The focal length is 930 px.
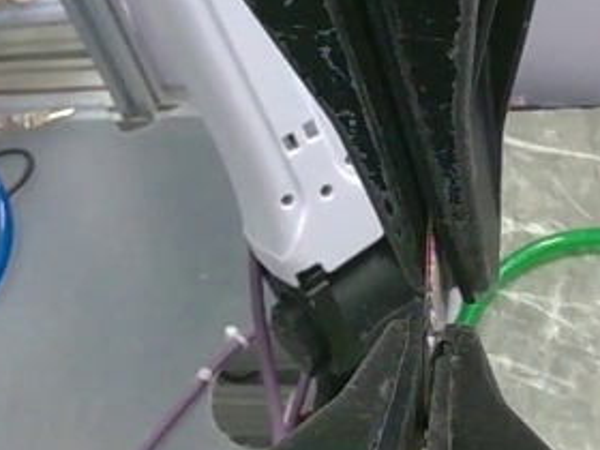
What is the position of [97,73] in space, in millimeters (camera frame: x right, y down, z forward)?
(-175, -135, 878)

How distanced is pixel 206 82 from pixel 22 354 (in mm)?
337

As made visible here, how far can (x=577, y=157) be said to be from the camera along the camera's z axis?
0.659m

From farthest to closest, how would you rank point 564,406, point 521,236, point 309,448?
point 521,236, point 564,406, point 309,448

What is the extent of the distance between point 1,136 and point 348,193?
0.499 meters

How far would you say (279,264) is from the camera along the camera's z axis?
0.437 metres

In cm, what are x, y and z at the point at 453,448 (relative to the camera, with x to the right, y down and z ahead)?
(1.5, 2.2, 9.1)

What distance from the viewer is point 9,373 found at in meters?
0.652

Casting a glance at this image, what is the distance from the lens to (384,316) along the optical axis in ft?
1.475

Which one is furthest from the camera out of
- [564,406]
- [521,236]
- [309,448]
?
[521,236]

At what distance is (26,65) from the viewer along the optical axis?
0.917 meters

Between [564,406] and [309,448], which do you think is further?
[564,406]

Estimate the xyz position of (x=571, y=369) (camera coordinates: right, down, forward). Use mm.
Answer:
(163, 87, 541)

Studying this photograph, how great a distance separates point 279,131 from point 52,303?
0.338 m

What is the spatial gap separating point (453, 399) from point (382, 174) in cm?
4.7

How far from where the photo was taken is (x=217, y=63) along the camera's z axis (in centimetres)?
38.7

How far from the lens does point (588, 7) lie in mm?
662

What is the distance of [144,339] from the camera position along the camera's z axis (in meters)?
0.641

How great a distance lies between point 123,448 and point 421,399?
1.650ft

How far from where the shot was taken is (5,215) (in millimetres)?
746

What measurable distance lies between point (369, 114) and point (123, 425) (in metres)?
0.497
